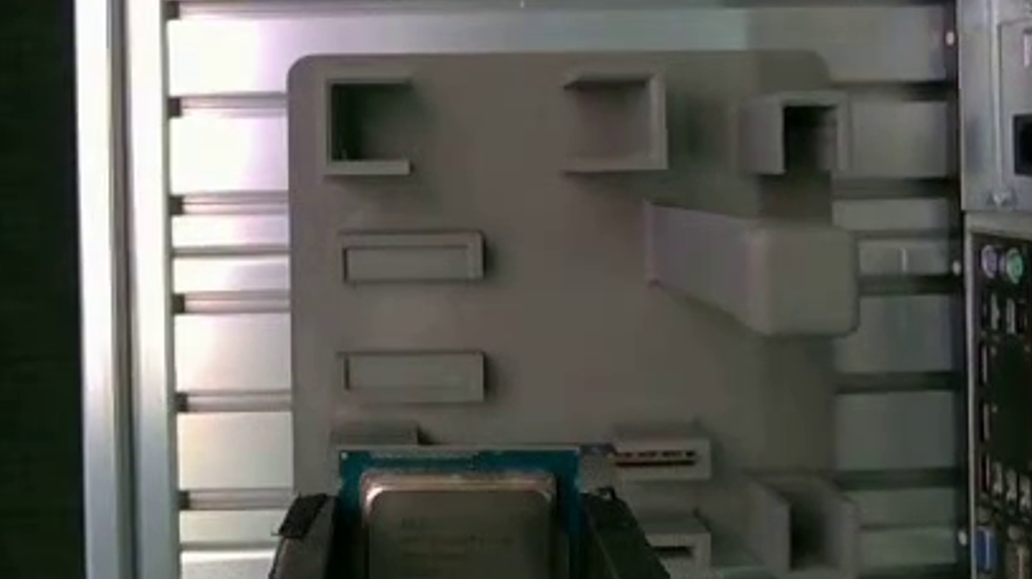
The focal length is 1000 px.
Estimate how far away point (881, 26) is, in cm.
41.1
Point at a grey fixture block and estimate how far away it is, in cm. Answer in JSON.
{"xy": [775, 274], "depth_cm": 26.2}
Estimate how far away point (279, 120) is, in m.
0.406
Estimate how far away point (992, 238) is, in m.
0.381
